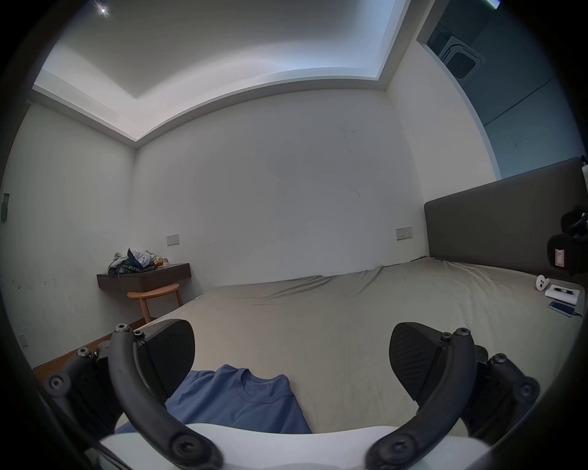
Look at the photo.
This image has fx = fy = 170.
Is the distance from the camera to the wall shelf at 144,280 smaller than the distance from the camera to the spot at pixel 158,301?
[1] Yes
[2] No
1
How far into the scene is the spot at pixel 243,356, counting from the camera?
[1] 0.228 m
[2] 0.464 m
2
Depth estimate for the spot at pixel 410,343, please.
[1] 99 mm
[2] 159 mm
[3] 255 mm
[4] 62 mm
4
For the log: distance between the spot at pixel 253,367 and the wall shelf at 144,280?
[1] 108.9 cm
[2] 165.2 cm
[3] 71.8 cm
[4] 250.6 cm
1
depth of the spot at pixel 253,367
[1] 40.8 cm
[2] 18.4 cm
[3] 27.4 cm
1
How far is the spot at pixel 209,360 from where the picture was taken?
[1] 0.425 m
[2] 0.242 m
1
